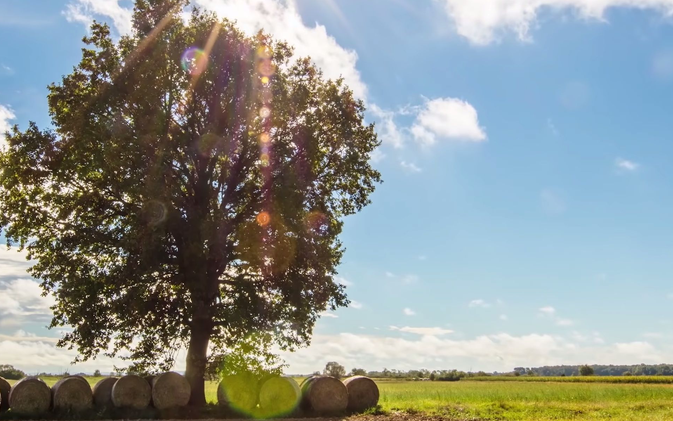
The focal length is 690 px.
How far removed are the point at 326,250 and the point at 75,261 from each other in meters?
9.64

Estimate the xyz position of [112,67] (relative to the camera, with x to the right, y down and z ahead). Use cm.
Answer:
(-851, -543, 2524)

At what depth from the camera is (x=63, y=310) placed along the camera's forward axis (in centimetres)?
2497

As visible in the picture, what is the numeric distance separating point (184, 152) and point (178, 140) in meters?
0.54

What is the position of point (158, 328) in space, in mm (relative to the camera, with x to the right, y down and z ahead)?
(-6920, 4548, 26066)

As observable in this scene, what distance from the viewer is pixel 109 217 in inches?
993

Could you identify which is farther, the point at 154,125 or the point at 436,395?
the point at 436,395

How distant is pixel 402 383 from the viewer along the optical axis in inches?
2969

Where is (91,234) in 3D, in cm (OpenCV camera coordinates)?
(-913, 90, 2478)

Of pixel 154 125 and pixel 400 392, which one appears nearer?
pixel 154 125

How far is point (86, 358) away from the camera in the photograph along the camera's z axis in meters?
25.2

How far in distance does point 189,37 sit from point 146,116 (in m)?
3.64

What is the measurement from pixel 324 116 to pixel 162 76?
262 inches

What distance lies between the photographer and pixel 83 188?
25215 millimetres

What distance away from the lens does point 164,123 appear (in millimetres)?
24318

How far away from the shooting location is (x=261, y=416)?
82.3 ft

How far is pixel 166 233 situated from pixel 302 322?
256 inches

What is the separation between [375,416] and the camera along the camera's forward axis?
24842 millimetres

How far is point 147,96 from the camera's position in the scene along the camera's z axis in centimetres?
2448

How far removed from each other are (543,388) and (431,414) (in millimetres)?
30008

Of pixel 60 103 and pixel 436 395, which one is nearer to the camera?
pixel 60 103
